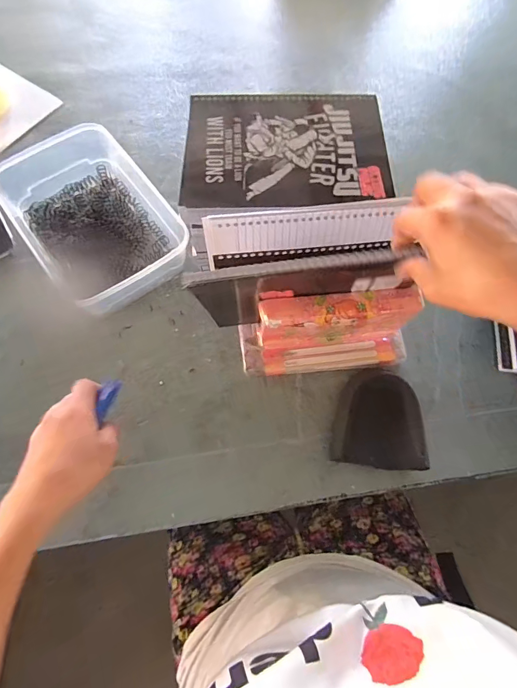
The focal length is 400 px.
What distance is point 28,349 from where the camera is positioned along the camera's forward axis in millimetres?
473

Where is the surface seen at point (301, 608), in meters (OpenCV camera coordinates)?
(0.044, 0.275, 0.412)

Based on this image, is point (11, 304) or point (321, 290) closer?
point (321, 290)

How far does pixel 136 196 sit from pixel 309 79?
37.3 centimetres

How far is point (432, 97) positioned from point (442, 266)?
0.576m

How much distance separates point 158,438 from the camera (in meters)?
0.434

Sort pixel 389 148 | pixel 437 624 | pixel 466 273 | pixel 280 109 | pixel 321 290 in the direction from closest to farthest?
1. pixel 466 273
2. pixel 437 624
3. pixel 321 290
4. pixel 280 109
5. pixel 389 148

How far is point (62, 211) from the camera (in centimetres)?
51.3

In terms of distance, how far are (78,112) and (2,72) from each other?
0.510 feet

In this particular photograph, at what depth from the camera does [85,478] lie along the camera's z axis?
327 millimetres

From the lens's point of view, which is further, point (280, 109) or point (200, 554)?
point (200, 554)

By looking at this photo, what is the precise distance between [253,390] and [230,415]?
3.9 centimetres

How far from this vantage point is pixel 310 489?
0.422 m

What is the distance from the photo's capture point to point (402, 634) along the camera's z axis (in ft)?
0.897

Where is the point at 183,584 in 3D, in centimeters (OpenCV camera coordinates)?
(-10.3, 32.8, 53.8)

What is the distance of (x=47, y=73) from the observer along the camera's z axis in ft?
2.092

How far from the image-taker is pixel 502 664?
23.2 centimetres

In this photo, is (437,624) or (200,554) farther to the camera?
(200,554)

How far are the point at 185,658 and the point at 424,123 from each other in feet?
2.774

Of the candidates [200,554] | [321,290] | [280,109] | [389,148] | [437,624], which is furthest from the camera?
[389,148]

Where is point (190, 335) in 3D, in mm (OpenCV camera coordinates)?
(-82, -10, 479)

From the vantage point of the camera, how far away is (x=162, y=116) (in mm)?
608

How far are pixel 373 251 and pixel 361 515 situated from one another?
41.3 cm
